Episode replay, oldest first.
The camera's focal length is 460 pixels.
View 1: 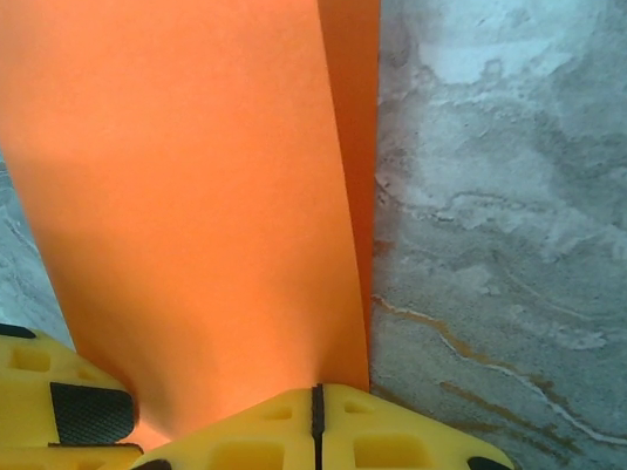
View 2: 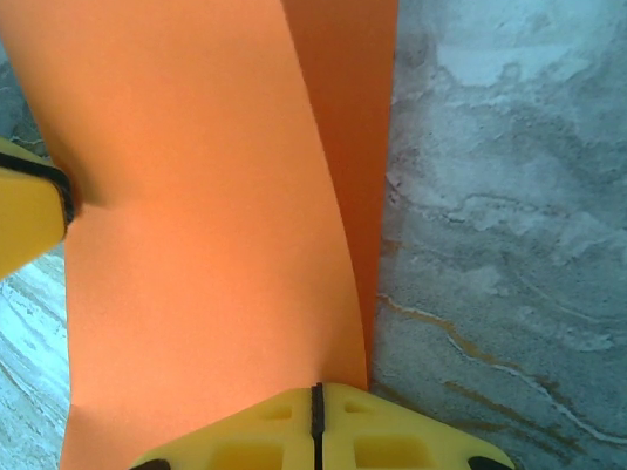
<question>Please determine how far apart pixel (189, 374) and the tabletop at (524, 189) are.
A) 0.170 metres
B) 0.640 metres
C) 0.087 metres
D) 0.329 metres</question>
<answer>C</answer>
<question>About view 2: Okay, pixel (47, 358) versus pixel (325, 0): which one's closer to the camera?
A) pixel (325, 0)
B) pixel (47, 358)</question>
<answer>A</answer>
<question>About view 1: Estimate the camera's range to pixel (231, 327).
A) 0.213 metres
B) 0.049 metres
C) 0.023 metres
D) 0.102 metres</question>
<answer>D</answer>
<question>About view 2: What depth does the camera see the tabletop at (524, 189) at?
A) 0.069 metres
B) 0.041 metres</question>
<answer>A</answer>
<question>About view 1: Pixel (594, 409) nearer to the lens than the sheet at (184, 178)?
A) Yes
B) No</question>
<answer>A</answer>
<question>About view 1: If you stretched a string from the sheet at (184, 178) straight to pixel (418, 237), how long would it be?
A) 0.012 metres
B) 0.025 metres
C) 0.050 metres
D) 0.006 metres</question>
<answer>C</answer>
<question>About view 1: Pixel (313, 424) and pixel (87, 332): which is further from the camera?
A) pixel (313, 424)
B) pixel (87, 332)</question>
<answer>B</answer>
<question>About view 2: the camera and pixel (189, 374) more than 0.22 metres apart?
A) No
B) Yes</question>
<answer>A</answer>
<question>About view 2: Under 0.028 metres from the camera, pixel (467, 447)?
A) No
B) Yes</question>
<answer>A</answer>
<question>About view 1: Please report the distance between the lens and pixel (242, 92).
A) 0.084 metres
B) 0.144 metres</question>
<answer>A</answer>
